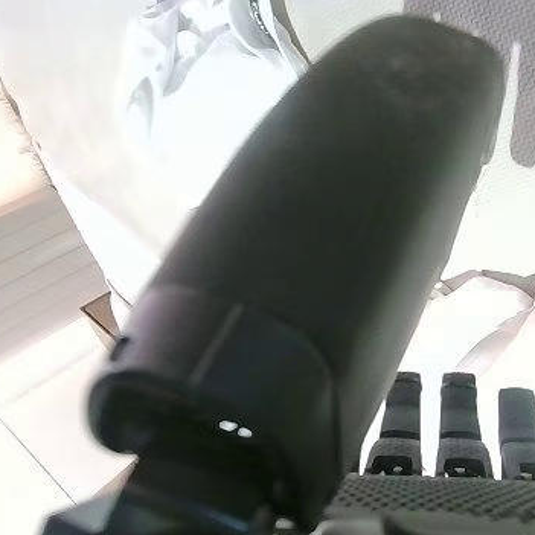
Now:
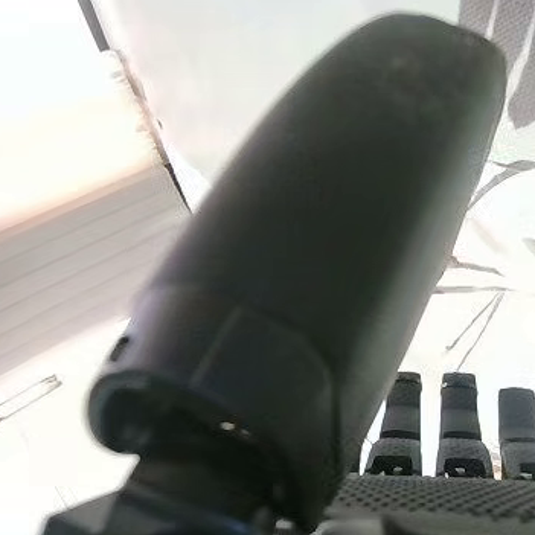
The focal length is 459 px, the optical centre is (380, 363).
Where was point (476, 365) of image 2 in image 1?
hidden
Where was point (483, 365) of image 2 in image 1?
hidden
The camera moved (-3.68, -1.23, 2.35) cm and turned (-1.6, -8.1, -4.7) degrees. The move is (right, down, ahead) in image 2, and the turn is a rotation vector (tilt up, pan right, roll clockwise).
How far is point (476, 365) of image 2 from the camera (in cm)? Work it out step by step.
Match in image 1: hidden, so can't triangulate
Depth ≈ 45.3 cm
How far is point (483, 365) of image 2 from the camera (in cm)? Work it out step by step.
Match in image 1: hidden, so can't triangulate
Depth ≈ 44.4 cm
